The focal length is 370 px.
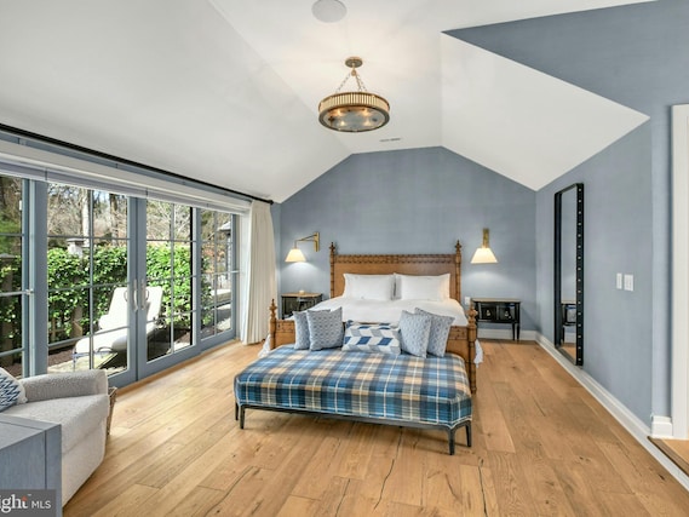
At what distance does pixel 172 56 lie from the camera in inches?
99.3

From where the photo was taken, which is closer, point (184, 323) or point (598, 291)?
point (598, 291)

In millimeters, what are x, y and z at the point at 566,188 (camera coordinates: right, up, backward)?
(2246, 712, -3622)

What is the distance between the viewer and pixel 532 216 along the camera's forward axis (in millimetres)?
5006

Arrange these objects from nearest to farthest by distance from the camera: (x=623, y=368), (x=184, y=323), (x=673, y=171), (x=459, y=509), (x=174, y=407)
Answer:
(x=459, y=509)
(x=673, y=171)
(x=623, y=368)
(x=174, y=407)
(x=184, y=323)

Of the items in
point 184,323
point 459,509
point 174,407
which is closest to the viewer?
point 459,509

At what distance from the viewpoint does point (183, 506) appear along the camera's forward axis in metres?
1.90

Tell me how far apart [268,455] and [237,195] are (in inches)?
136

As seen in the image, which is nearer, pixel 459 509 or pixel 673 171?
pixel 459 509

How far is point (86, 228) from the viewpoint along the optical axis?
328 cm

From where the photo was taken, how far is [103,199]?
3436 mm

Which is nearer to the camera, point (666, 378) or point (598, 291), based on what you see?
point (666, 378)

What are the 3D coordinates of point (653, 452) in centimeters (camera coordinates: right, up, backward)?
(191, -120, -219)

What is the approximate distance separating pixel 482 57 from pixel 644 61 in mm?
1012

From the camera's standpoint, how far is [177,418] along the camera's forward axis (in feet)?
9.55

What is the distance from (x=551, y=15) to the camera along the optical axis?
8.10 ft

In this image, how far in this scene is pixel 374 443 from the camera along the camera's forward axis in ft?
8.10

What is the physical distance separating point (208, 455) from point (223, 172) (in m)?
3.01

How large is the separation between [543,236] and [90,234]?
5001 mm

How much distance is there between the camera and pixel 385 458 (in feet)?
7.51

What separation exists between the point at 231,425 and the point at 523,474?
200 cm

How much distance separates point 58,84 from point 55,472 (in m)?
2.70

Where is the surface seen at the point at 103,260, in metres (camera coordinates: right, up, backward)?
(-2.18, -0.02, -3.43)
